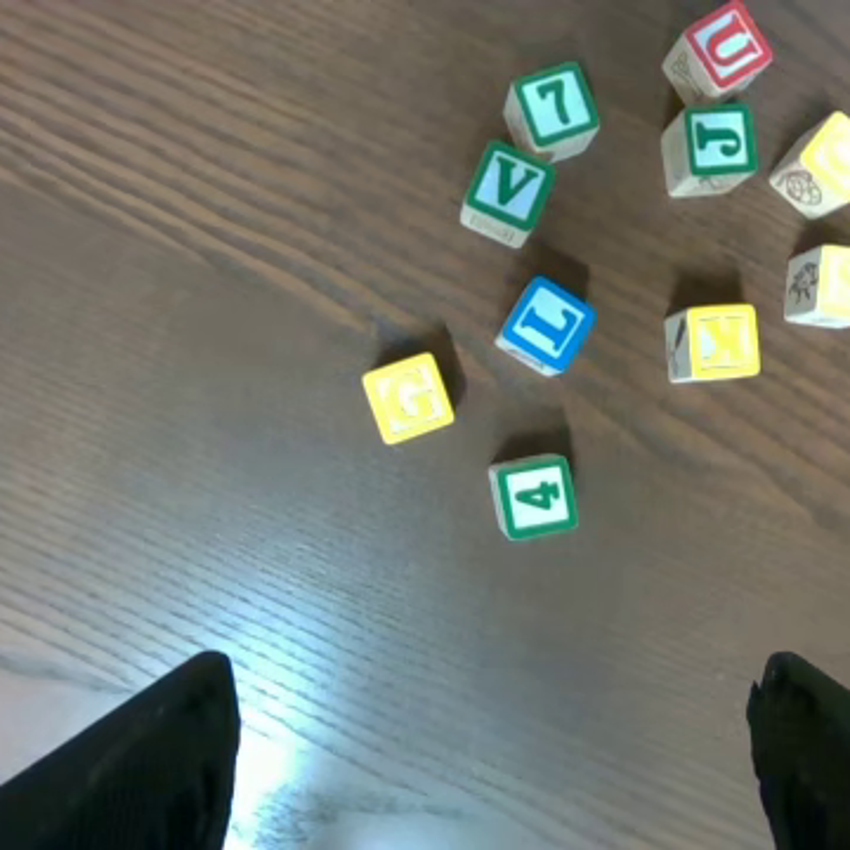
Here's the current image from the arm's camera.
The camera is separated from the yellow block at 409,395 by 31 centimeters.
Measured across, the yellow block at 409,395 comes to 3 centimeters.
